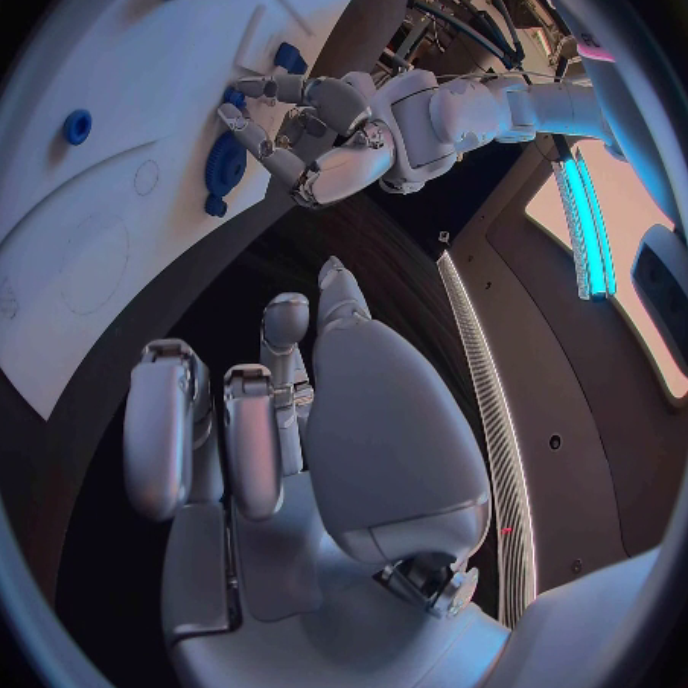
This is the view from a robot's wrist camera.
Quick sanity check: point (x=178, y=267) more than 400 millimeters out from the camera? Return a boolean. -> false
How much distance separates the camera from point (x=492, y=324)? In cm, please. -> 179.5 centimeters
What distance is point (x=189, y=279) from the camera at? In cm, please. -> 23.8 centimeters
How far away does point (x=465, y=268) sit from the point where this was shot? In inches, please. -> 94.0 inches
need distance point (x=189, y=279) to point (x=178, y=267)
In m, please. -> 0.041 meters
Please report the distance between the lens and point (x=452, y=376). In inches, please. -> 58.4 inches
